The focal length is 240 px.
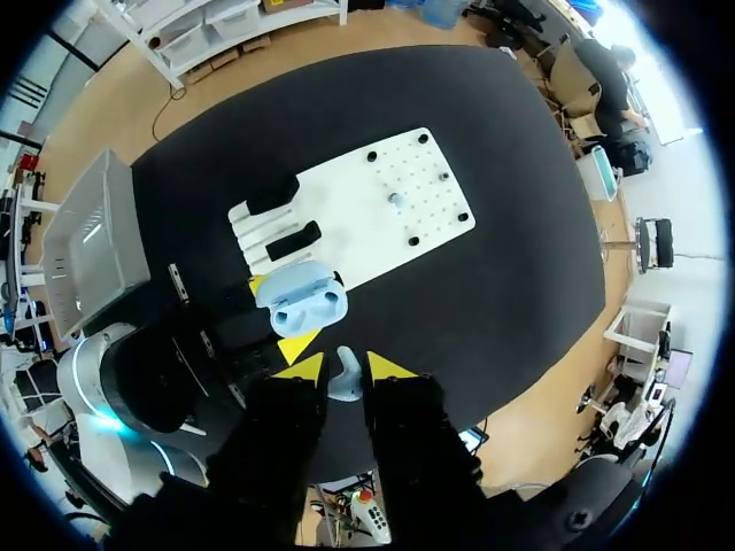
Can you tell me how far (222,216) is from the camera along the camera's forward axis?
287 millimetres

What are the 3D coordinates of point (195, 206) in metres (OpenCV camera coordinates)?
(-0.222, -0.087, 0.284)

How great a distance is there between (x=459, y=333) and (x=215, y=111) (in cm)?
50.6

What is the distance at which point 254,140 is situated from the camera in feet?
0.94

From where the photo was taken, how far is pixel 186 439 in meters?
0.29

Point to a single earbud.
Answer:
(345, 375)

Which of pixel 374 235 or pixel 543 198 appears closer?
pixel 374 235

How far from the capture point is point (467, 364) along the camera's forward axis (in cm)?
32.2

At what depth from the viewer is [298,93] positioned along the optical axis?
28.6 cm

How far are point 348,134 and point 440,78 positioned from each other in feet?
0.69

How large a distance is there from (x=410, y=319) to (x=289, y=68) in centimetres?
143.8

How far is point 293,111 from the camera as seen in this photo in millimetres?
288

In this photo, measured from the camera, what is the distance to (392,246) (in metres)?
0.30

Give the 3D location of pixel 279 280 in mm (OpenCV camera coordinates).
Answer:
(-41, 7, 132)

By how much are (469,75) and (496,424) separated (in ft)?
4.22

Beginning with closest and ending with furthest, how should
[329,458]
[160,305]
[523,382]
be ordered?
[160,305]
[329,458]
[523,382]

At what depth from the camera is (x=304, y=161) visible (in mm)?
293
